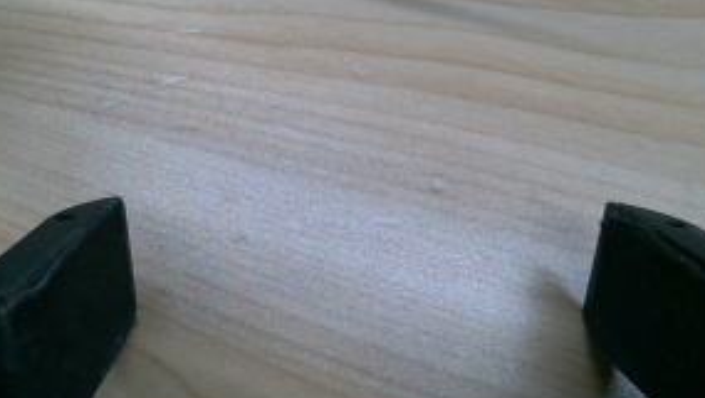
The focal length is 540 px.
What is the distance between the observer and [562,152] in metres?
0.120

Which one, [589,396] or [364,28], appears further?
[364,28]

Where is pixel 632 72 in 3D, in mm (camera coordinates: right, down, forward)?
(66, -30, 132)

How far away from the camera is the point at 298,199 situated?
0.361ft

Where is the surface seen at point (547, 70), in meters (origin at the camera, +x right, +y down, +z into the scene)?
(0.046, -0.030, 0.131)

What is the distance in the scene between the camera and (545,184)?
11.6cm

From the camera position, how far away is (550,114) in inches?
4.90

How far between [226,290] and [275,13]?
0.072 metres

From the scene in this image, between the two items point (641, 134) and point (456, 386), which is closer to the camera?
point (456, 386)

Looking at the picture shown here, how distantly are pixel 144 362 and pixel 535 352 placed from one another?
7.0 cm

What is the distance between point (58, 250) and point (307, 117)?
65mm

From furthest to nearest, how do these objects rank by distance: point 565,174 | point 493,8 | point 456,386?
point 493,8 > point 565,174 > point 456,386

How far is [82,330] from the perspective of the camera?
71 millimetres

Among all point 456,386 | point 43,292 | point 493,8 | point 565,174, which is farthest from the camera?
point 493,8

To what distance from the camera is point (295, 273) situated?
0.337 ft

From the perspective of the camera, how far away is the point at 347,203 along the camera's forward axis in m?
0.111

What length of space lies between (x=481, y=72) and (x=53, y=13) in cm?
10.6

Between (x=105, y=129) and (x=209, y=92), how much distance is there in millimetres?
24

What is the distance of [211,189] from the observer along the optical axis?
110mm

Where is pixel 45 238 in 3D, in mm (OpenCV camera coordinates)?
(-42, 5, 70)

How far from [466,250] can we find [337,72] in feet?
0.166

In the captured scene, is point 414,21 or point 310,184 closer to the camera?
point 310,184

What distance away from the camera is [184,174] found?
11.1 cm
